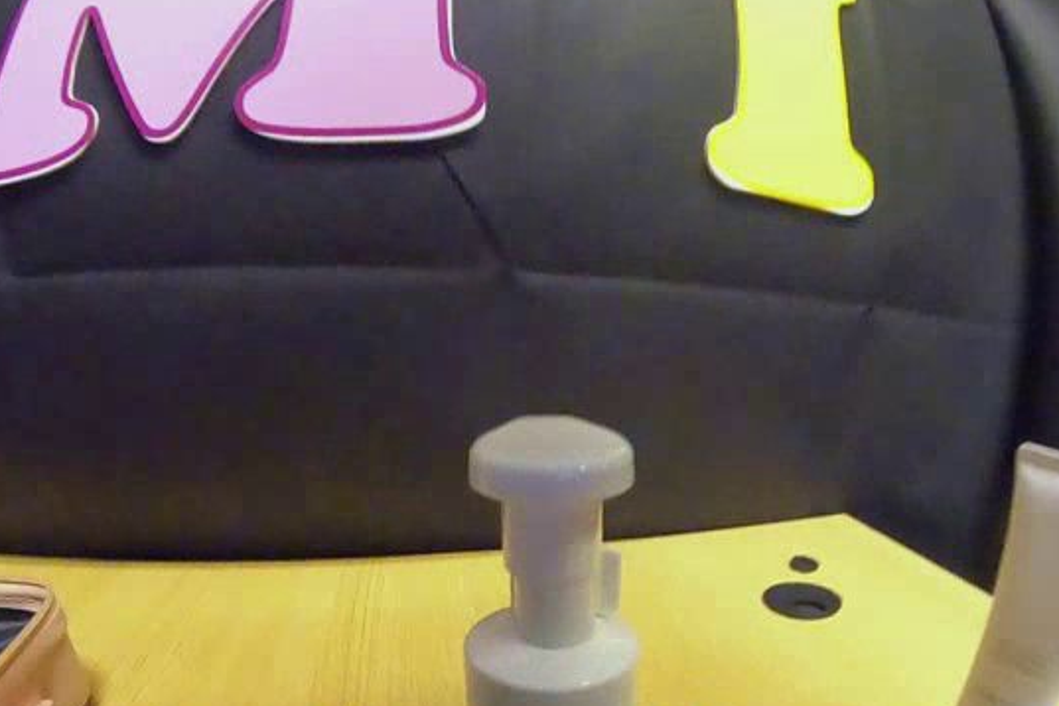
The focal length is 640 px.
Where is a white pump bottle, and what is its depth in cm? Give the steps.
Position in the image: (549, 647)
Opposite edges: (468, 663), (634, 663)
Apparent span = 634 - 468 = 166 px
Actual span ≈ 3.5 cm
Distance = focal length × actual span / apparent span = 640 × 3.5 / 166 = 13.5 cm
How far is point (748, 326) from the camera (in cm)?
44.7
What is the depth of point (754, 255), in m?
0.423
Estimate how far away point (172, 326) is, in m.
0.350
